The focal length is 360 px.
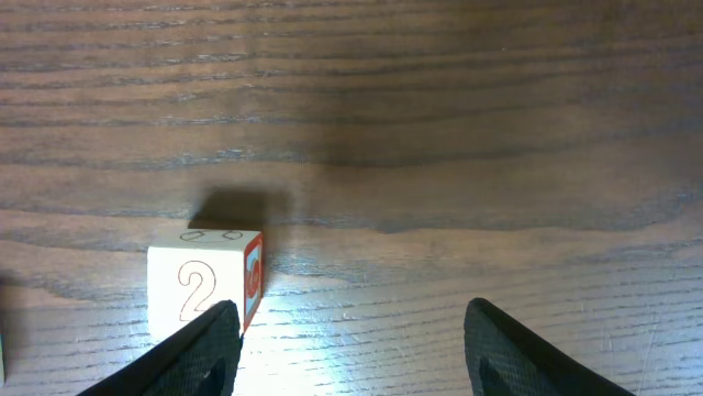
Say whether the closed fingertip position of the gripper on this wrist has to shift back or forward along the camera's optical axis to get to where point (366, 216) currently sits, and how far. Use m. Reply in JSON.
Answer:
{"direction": "forward", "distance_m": 0.047}

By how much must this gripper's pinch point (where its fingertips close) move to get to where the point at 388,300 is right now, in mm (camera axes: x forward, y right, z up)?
(50, 17, -8)

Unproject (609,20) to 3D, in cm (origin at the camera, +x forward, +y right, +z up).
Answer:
(13.8, 10.2, 6.9)

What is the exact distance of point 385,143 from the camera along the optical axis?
13.9 cm

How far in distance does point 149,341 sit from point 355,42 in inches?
5.66

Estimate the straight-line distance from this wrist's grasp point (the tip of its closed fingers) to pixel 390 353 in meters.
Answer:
0.063

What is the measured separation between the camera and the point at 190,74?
0.440ft

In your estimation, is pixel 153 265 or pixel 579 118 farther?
pixel 579 118

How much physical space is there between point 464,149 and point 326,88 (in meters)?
0.059

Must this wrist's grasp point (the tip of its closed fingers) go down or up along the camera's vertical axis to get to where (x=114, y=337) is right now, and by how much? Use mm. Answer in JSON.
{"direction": "down", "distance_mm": 22}

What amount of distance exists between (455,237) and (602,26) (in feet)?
0.330

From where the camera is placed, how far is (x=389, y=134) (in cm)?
13.9

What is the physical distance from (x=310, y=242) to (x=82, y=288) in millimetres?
92

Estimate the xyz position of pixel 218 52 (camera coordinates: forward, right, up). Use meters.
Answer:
(0.134, -0.049, 0.054)

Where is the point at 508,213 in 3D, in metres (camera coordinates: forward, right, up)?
(0.144, 0.065, -0.007)

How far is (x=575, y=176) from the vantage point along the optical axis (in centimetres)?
14.4

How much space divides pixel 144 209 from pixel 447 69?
0.130 metres

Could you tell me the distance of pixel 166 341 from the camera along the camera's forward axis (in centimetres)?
7.0

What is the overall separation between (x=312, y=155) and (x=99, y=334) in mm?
112

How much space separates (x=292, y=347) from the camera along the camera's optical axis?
14.5cm

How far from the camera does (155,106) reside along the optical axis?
13.5 cm

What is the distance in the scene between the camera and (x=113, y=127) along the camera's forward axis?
135mm

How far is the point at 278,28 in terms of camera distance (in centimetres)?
13.4

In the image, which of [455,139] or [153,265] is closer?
[153,265]
